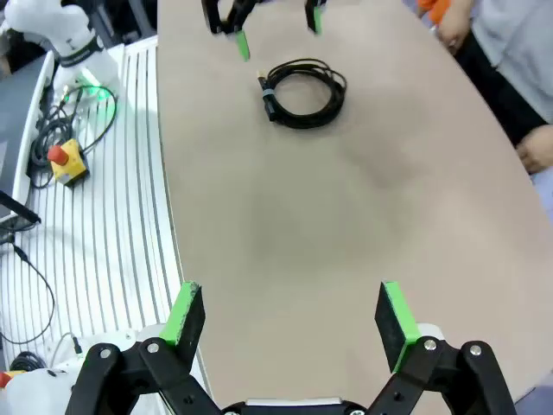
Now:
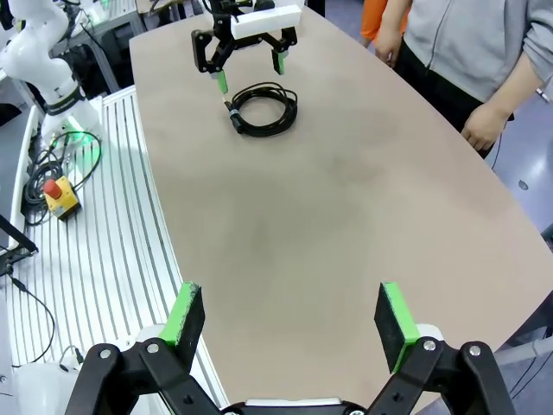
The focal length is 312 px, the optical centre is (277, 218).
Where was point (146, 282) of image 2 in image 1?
[151, 266]
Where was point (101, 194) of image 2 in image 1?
[112, 160]
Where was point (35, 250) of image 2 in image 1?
[37, 221]
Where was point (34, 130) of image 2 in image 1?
[48, 79]
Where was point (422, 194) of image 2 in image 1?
[470, 231]
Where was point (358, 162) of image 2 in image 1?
[406, 179]
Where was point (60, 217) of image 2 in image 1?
[66, 184]
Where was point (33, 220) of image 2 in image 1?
[39, 183]
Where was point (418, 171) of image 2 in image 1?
[471, 200]
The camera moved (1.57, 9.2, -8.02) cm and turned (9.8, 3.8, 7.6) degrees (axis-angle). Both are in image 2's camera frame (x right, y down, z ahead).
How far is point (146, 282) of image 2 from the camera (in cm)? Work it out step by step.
In image 1: (151, 266)
Lens distortion: too large to triangulate
Depth ≈ 58.8 cm
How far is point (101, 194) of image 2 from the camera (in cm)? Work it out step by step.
In image 1: (112, 160)
Lens distortion: too large to triangulate
Depth ≈ 70.8 cm
